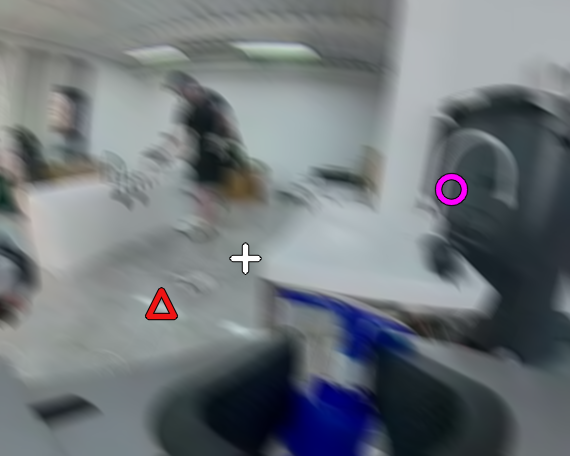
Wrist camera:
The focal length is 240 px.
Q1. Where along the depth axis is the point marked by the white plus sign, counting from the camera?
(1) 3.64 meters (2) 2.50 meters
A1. 2

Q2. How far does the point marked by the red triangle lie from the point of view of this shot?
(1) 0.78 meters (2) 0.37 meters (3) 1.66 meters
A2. 3

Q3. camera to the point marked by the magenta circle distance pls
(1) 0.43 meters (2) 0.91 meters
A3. 2

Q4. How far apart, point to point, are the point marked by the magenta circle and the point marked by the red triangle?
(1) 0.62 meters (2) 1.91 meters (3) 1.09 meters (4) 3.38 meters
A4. 2

